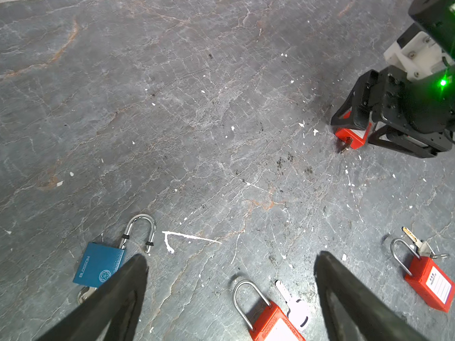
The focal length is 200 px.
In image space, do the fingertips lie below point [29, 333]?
no

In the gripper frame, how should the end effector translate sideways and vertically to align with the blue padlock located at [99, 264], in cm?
12.9 cm left, 9.2 cm down

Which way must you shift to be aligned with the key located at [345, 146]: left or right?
right

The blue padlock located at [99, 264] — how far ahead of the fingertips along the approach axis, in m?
0.071 m

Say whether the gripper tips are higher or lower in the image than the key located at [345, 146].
lower

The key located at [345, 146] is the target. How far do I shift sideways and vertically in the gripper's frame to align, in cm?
18.3 cm right, 4.3 cm down

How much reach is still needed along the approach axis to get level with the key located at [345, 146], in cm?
22.2 cm

